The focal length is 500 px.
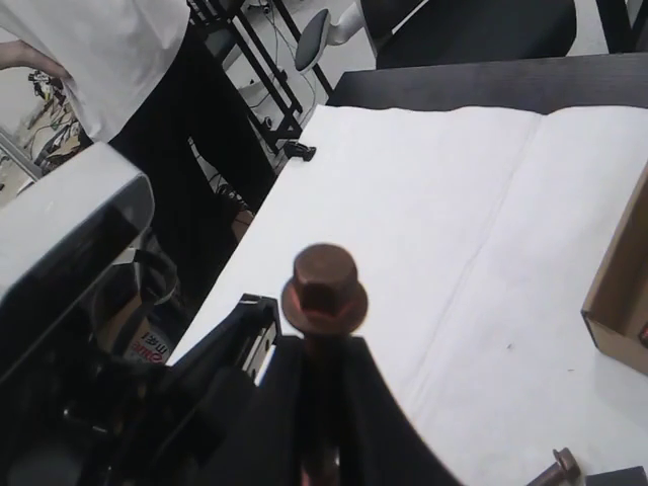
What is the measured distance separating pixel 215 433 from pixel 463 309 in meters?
0.30

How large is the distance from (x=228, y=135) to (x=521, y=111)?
98.0 centimetres

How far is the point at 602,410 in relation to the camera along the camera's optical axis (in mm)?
320

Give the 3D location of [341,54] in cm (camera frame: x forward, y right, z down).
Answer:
(224.9, 5.9, -75.1)

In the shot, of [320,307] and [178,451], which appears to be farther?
[178,451]

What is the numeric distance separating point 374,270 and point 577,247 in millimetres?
192

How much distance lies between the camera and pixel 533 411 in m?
0.34

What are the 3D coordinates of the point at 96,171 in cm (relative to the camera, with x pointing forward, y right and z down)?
(15.7, -7.2, -1.6)

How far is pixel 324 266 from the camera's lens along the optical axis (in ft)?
0.30

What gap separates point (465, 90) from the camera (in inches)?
24.40

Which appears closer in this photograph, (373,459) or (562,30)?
(373,459)

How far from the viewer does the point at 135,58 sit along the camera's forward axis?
107.5 centimetres

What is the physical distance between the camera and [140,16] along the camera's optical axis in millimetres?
1060

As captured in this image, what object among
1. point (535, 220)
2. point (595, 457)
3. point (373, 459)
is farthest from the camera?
point (535, 220)

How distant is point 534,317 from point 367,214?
0.781 ft

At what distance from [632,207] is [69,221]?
1.079 ft

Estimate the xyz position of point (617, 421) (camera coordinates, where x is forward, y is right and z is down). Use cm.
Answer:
(31.3, 18.0, 12.5)

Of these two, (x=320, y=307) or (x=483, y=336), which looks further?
(x=483, y=336)

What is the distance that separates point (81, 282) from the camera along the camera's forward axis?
0.15m

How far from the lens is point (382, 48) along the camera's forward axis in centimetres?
143.2

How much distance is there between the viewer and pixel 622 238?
0.33m

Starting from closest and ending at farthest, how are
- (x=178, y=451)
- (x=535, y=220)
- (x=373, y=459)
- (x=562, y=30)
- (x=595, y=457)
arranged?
(x=373, y=459)
(x=178, y=451)
(x=595, y=457)
(x=535, y=220)
(x=562, y=30)

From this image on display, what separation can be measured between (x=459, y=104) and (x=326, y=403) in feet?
1.85
